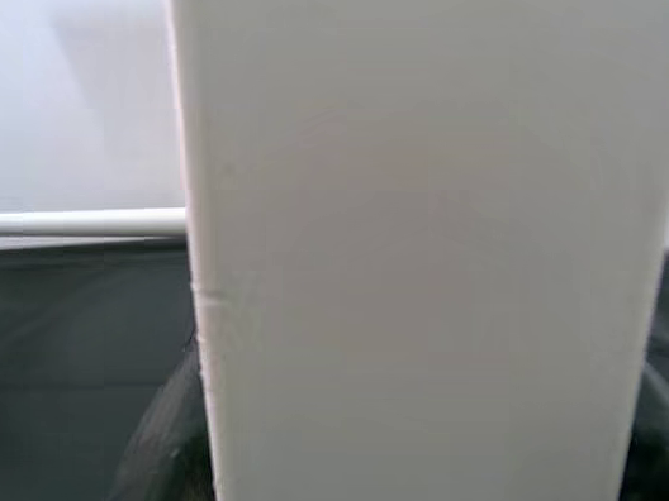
Where along the depth axis is the surface at column 166, row 470, counting from the camera? Reply in plain English.
The depth is 59 mm.
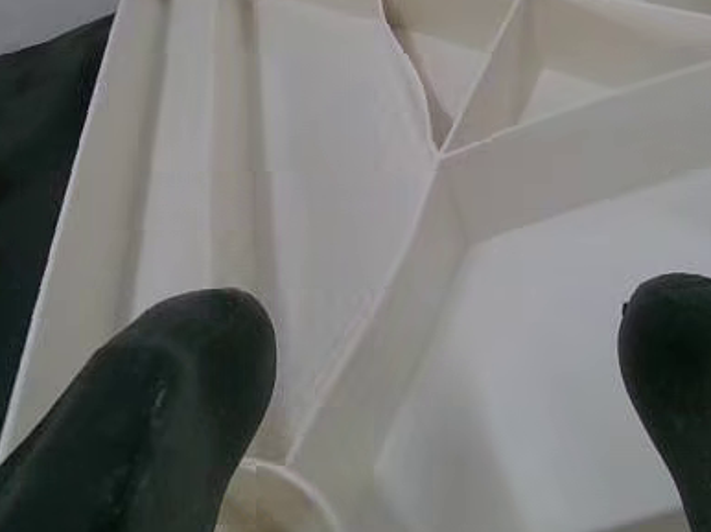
Where along the depth axis is the ribbed underside at column 522, row 131, counting from the camera? Reply in plain English.
The depth is 189 mm.
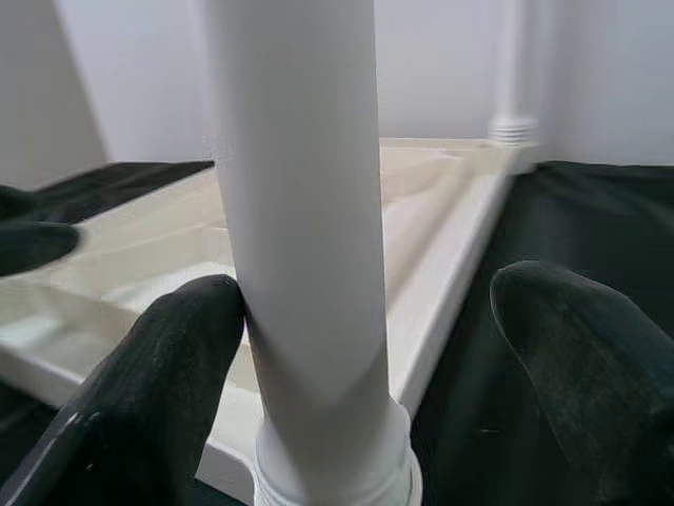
Where along the depth axis is the surface at column 285, row 128, counting from the camera? Reply in plain English.
The depth is 73 mm.
